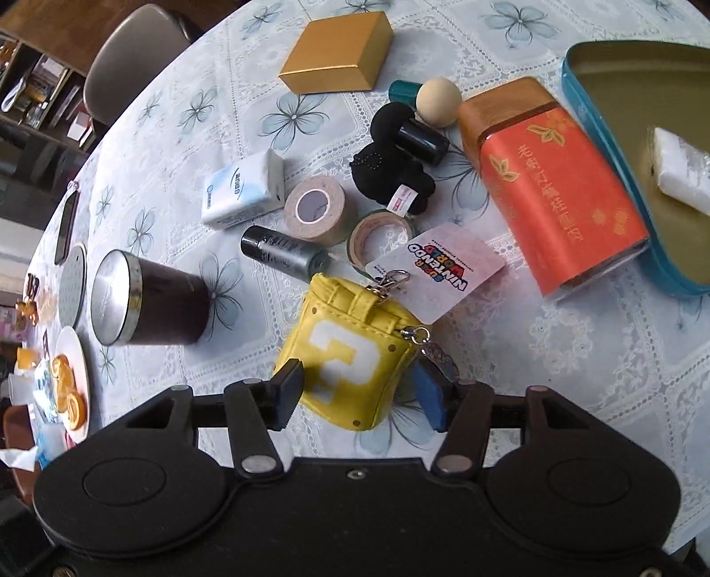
(1) How far from the camera would you say pixel (x=610, y=290) is (m)? Leave out the unit.
Solution: 0.171
(2) Need depth of pixel (x=263, y=62) from the camera. Report lengths in m. Leave out the unit.
Solution: 0.331
(3) Which object lies further away from the lens, pixel (x=235, y=442) or pixel (x=613, y=169)?
Solution: pixel (x=613, y=169)
(4) Is pixel (x=175, y=326) nearer than 0.4 meters to the camera or not? (Y/N)
Solution: Y
